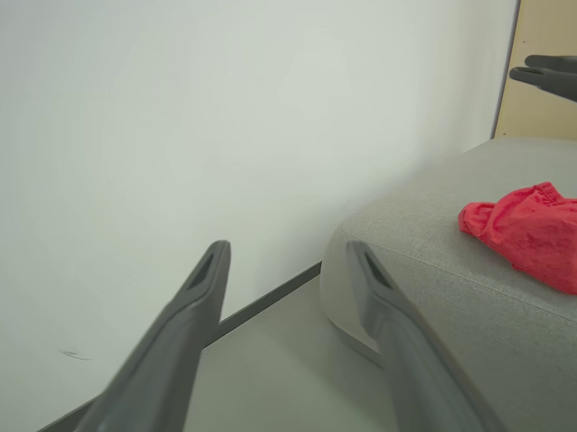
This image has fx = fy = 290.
estimated 3D distance, point (451,102) to the seat at (451,300)	119 cm
point (464,107) camera range	140 cm
distance between point (311,297) and point (547,156)	86 cm
